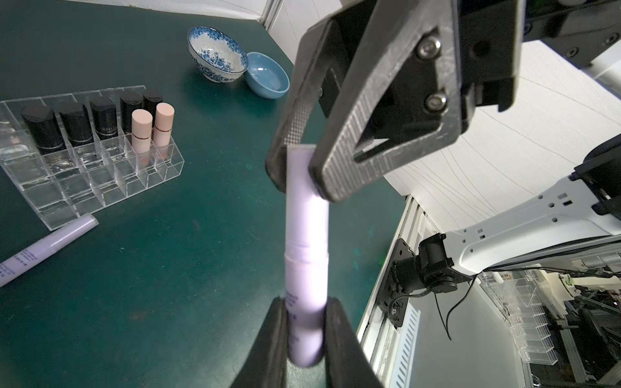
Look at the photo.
Operator: To grasp the pink tube, what opening width is needed?
Robot: 1.6 cm
Operator: Can u tell how long the pink tube is
Robot: 7.9 cm
Operator: Where along the depth axis is the blue bowl near (266, 77), counting from the camera?
Robot: 54.0 cm
